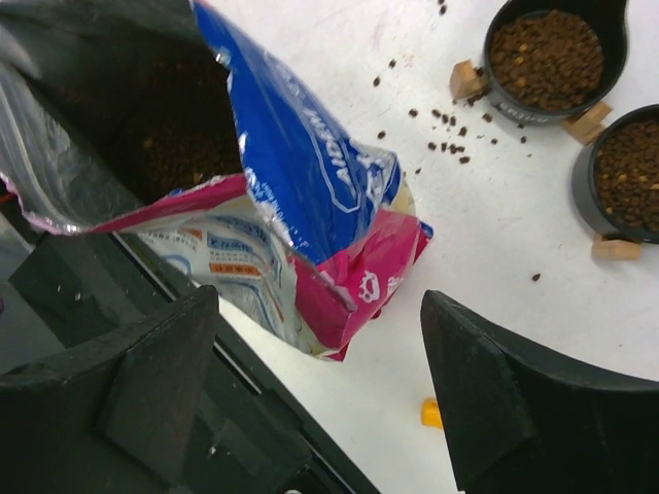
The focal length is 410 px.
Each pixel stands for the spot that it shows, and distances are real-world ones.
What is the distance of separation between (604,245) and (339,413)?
1.025ft

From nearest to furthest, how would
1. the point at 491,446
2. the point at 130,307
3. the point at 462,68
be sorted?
the point at 491,446
the point at 462,68
the point at 130,307

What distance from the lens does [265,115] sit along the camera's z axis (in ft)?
0.45

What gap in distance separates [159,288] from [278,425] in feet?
0.69

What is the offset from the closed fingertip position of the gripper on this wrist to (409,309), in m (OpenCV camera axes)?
(0.089, 0.048, 0.278)

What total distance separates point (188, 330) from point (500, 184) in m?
0.39

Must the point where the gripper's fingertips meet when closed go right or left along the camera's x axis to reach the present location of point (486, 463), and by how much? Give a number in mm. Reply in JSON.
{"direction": "right", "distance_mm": 38}

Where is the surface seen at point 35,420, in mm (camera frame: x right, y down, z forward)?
(-40, 24, 55)

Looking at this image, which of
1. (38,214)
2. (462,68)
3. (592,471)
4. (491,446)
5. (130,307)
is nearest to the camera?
(592,471)

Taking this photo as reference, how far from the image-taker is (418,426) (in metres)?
0.42

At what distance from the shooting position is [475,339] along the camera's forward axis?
0.315ft

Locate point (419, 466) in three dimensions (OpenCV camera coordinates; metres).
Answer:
(0.096, 0.230, 0.417)

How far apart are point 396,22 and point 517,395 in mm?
465

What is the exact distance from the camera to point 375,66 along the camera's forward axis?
44.7cm

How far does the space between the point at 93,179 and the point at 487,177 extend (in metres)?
0.36

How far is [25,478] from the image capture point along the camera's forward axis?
5.8cm

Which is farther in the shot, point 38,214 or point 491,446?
point 38,214

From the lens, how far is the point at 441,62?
0.44 m

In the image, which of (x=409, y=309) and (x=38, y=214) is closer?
(x=38, y=214)

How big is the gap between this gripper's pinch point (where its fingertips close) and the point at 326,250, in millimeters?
17

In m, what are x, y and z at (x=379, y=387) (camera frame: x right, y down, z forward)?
(0.055, 0.150, 0.428)

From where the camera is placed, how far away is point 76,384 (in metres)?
0.06

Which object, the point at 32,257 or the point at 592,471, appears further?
the point at 32,257

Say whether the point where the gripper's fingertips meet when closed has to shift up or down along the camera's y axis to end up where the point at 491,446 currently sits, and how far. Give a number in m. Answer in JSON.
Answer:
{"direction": "down", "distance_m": 0.024}

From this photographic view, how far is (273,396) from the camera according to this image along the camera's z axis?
0.45 metres

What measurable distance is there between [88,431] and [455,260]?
397 mm

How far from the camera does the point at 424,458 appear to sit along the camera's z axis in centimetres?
41.7
